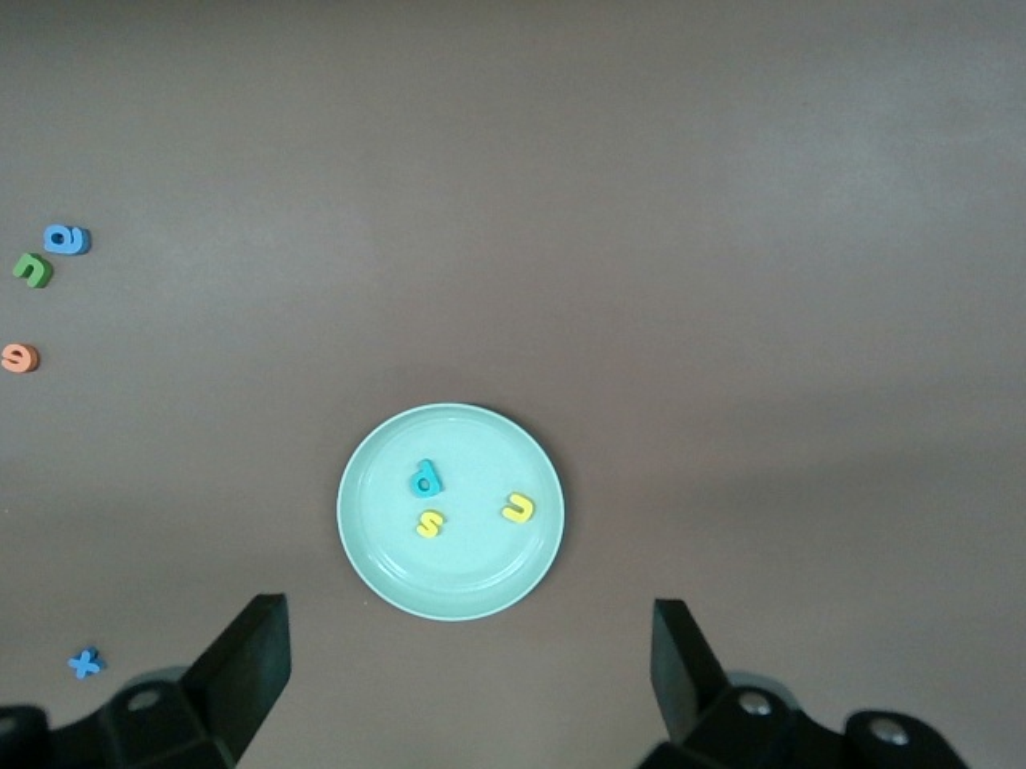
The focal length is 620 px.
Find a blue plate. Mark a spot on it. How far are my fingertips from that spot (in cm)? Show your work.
Where the fingertips would meet: at (476, 612), depth ≈ 16.4 cm
Blue plate: at (451, 537), depth ≈ 56.6 cm
Forward = object depth - fingertip depth = 56.6 - 16.4 = 40.2 cm
Right of the fingertips ≈ -4.9 cm
Down from the fingertips ≈ 7.8 cm
Distance = √(forward² + right² + down²) = √(40.2² + (-4.9)² + 7.8²) = 41.2 cm
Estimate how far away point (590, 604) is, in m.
0.579
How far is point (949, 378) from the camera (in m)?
0.543
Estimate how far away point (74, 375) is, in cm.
55.8
